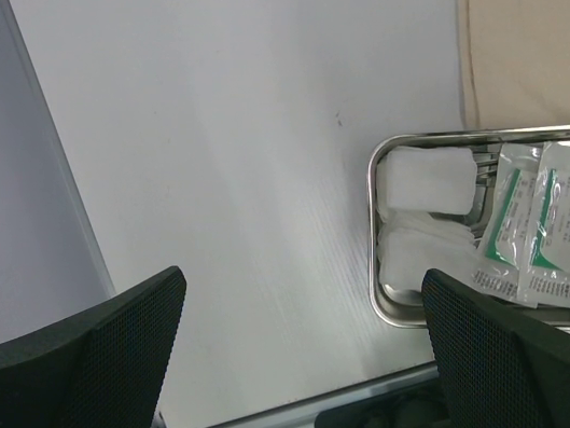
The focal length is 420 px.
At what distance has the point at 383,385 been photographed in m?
0.390

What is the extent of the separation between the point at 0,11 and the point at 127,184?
25.9cm

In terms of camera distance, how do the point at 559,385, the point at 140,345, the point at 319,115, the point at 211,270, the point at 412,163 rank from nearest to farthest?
the point at 559,385 → the point at 140,345 → the point at 412,163 → the point at 319,115 → the point at 211,270

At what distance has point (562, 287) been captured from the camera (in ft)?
1.072

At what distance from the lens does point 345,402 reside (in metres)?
0.399

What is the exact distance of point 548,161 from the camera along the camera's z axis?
1.073 ft

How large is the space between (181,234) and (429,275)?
0.334 metres

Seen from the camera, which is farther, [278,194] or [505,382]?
[278,194]

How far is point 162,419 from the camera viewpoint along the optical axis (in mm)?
460

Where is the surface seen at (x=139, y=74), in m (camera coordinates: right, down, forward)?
(-0.149, -0.143, 0.438)

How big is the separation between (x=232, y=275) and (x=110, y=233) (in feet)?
0.471

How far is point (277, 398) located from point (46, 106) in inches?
15.64

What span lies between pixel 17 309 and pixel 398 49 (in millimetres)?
427

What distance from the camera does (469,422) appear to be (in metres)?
0.104

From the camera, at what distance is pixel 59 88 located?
18.22 inches

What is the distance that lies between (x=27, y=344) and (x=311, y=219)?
1.076 feet

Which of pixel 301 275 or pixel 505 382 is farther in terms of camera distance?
pixel 301 275

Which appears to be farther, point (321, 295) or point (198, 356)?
point (198, 356)

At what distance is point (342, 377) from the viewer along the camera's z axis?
402 millimetres

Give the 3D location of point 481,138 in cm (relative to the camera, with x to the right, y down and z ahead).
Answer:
(16.1, -6.2, 33.6)

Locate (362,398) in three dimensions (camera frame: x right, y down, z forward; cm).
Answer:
(7.4, 17.6, 39.5)

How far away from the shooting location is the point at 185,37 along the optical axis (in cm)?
42.2

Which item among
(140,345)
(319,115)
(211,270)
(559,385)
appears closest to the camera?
(559,385)
